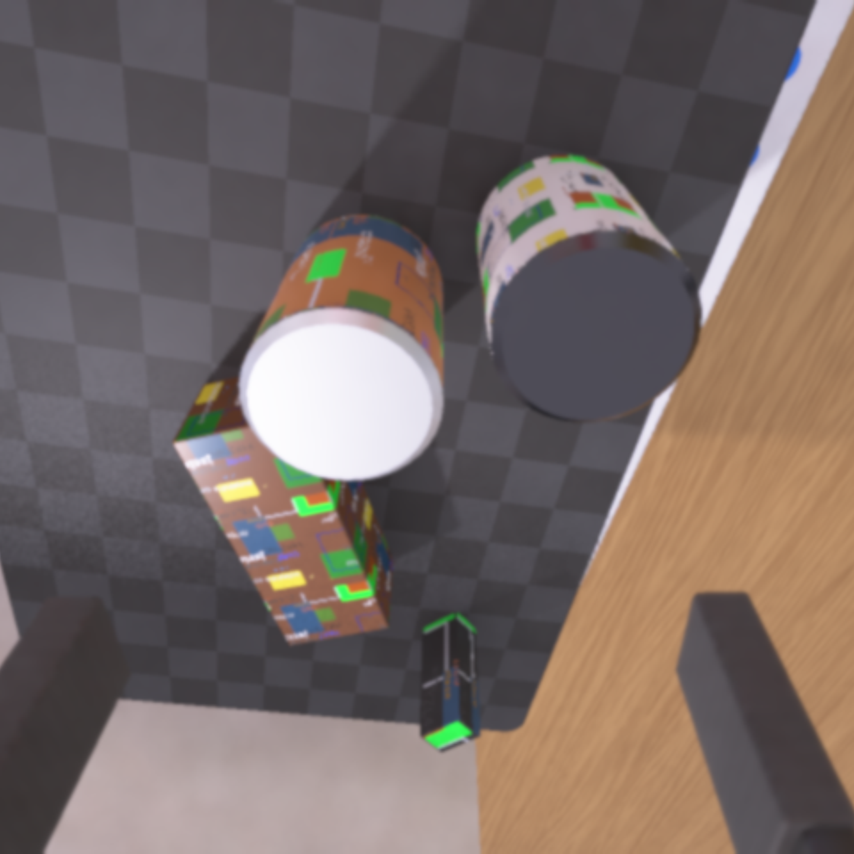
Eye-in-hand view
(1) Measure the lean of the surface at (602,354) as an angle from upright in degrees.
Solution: about 90 deg
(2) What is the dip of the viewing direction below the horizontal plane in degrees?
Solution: about 56 deg
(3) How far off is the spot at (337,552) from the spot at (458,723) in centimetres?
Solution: about 13.4 centimeters
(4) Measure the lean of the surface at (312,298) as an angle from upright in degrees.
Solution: about 0 deg
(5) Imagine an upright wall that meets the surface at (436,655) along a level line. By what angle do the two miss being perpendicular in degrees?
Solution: about 90 deg
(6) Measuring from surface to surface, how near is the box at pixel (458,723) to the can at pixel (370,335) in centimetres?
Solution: about 20.5 centimeters
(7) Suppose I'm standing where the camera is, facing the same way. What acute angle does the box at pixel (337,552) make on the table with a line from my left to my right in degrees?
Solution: about 75 deg
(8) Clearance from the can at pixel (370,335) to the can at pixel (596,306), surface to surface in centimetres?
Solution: about 2.0 centimeters
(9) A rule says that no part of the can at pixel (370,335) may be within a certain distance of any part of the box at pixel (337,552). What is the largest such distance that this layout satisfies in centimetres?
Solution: about 1.4 centimeters
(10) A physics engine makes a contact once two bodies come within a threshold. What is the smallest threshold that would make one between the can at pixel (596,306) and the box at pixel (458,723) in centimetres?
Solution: about 23.2 centimeters
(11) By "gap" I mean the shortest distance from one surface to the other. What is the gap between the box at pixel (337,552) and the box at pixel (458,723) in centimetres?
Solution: about 6.4 centimeters
